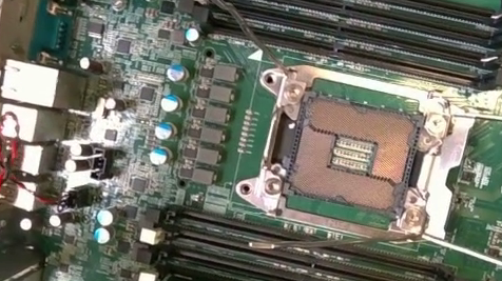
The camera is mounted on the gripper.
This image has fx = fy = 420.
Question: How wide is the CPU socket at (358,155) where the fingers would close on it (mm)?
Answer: 86 millimeters.

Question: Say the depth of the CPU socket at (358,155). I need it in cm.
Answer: 20.5 centimeters.

